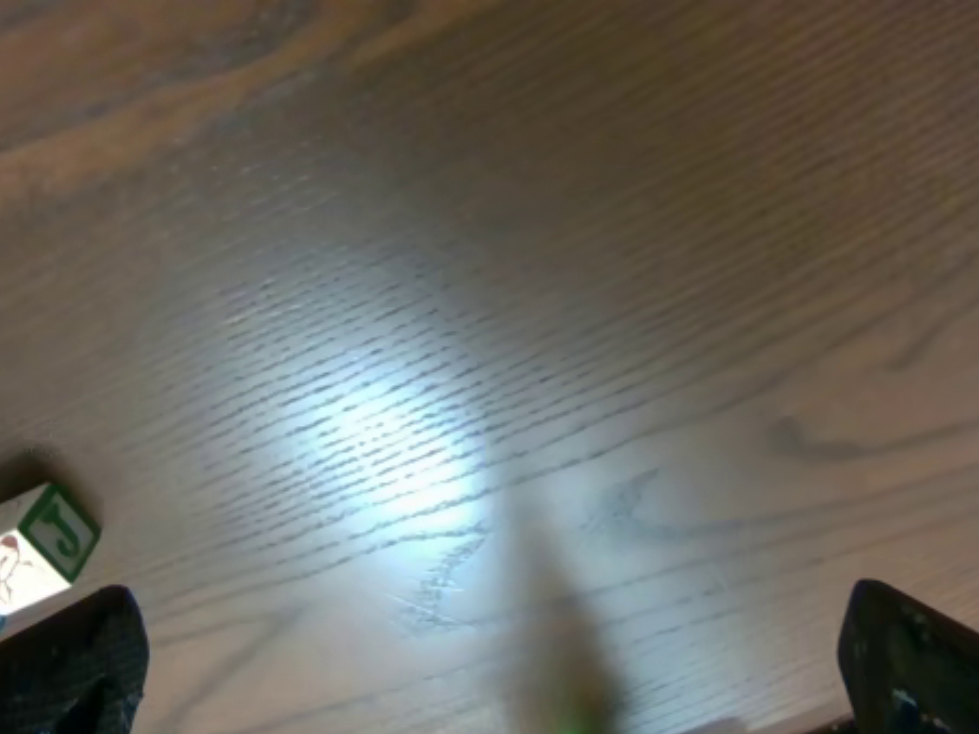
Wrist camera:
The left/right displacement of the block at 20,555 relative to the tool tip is 0.159 m to the left.
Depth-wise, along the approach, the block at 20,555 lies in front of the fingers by 0.121 m.
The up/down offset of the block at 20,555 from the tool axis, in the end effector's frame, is 0.081 m down.
